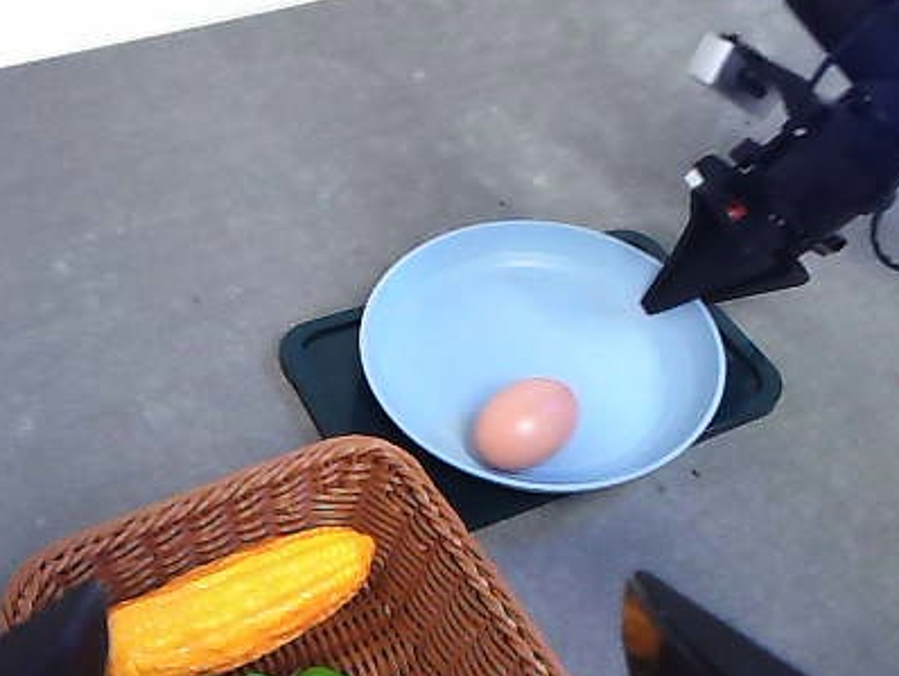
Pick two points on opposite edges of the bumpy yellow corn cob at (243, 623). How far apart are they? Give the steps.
Real size ≈ 4.7 cm
Edges: (217, 559), (258, 659)
Size in pixels = √((258 - 217)² + (659 - 559)²) = 108 px
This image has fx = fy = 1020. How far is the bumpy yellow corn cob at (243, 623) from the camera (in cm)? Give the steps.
Depth = focal length · real size / size in pixels = 1020 · 4.7 / 108 = 44.4 cm
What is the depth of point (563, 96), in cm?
82.6
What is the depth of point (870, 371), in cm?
64.6
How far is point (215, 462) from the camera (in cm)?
56.2
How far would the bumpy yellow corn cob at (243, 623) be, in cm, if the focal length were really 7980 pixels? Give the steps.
Depth = focal length · real size / size in pixels = 7980 · 4.7 / 108 = 347.3 cm
